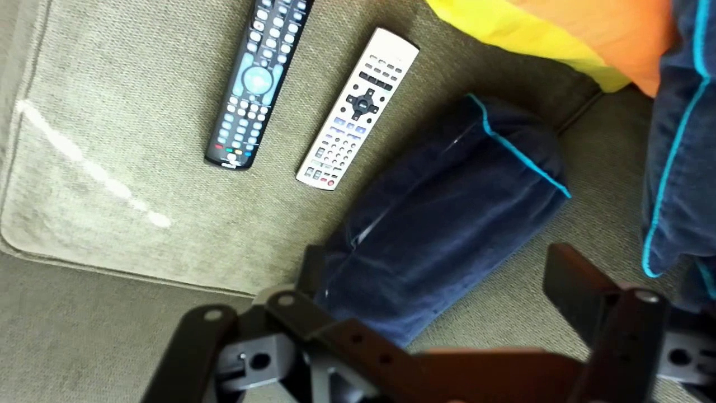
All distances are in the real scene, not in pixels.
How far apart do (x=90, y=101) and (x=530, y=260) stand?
489 millimetres

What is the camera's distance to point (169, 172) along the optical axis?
1.444 feet

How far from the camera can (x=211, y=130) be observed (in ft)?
1.392

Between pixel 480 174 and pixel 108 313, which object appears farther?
pixel 108 313

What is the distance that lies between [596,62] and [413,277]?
281mm

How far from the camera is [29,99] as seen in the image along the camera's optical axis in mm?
373

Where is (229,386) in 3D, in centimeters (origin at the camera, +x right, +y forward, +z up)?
(-3.5, 10.9, -4.8)

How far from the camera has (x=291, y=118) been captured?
17.30 inches

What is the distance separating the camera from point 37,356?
43.7 centimetres

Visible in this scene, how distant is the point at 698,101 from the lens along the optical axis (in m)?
0.231

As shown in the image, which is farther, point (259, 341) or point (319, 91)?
point (319, 91)

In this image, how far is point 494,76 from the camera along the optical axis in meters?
0.472

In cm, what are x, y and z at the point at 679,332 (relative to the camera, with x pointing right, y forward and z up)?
(8.6, 11.1, -3.4)

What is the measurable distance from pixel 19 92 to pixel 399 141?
0.374m

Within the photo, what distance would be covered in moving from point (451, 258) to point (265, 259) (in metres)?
0.252

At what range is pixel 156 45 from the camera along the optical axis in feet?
1.196

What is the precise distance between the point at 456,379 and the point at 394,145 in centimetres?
42.5

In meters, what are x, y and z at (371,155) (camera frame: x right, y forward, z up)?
(0.012, 0.495, 0.059)

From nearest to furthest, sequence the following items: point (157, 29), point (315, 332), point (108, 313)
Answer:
point (315, 332) < point (157, 29) < point (108, 313)

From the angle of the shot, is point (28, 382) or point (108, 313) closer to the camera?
point (28, 382)

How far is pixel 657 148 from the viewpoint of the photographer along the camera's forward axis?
0.891 ft

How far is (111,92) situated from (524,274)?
0.475 metres

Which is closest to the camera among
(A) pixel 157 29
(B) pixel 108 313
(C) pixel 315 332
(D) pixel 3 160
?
(C) pixel 315 332
